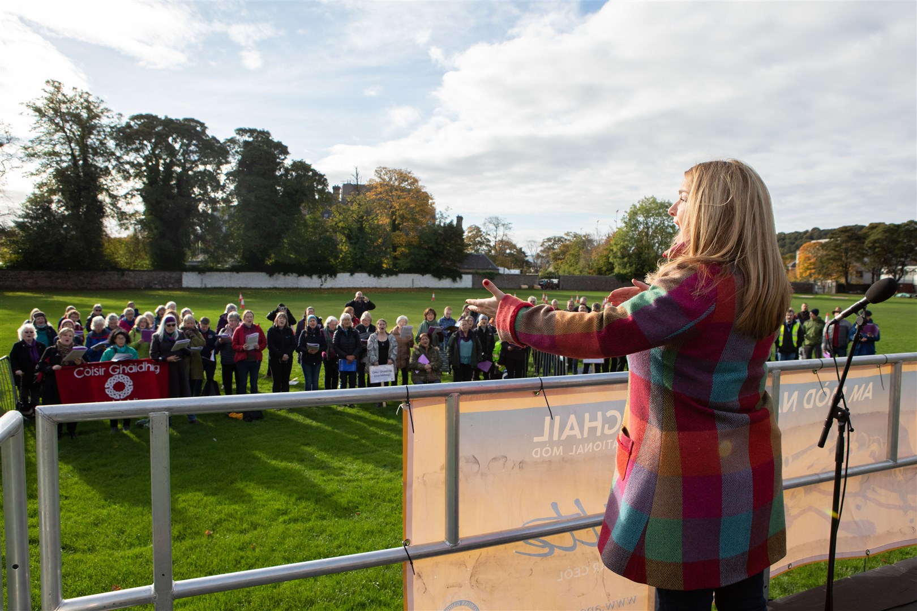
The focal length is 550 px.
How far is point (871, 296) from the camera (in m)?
2.426
